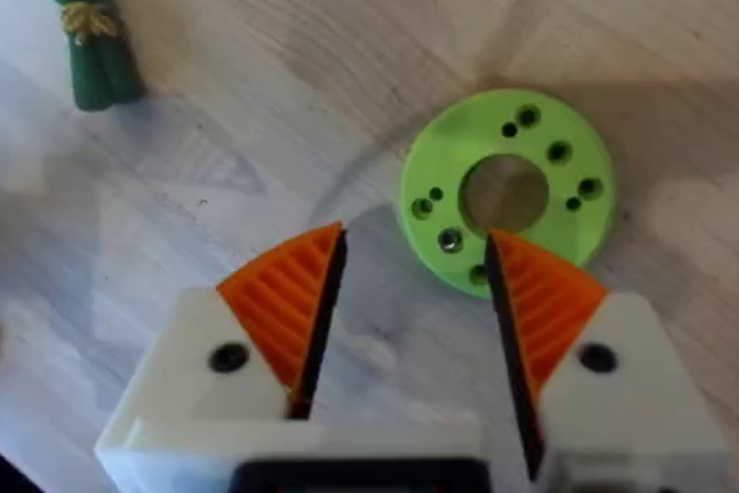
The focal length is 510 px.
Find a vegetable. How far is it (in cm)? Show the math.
Pixel: (94, 54)
Edge pixels: (69, 52), (126, 39)
Span in the image = sqrt((126 - 69)^2 + (52 - 39)^2) = 58 px
Physical span ≈ 2.7 cm
Distance = focal length * physical span / span in the image = 510 * 2.7 / 58 = 23.7 cm
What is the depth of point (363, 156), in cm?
24.1
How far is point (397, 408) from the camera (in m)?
0.26
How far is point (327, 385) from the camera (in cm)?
26.9
